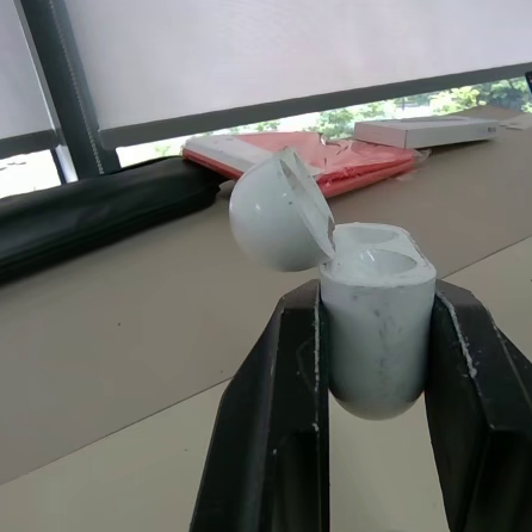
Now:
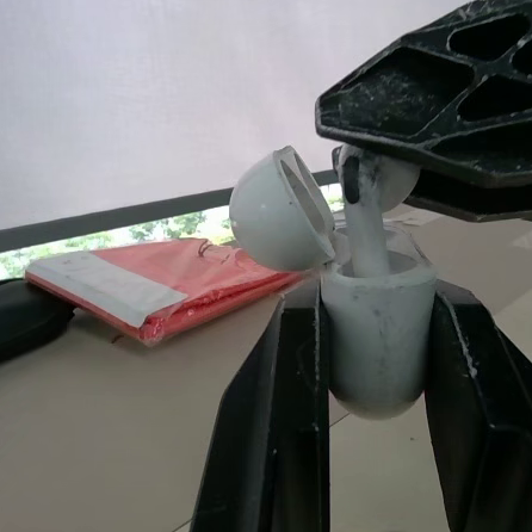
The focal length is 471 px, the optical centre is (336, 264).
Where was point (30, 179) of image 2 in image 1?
[161, 77]
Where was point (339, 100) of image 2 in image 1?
moved
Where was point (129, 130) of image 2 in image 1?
[244, 32]
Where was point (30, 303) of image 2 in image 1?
[189, 175]
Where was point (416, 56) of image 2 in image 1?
moved
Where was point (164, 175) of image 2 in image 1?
[273, 78]
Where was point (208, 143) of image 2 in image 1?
[314, 47]
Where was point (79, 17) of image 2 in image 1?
out of view
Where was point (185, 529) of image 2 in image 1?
hidden
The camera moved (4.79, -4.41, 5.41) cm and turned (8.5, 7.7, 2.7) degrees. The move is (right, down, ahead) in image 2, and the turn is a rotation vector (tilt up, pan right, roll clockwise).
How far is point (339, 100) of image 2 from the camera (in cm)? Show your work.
Match in image 1: it moved, so can't triangulate
Depth ~ 6.8 cm
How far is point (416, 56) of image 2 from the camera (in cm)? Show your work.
Match in image 1: it moved, so can't triangulate
Depth ~ 6.9 cm
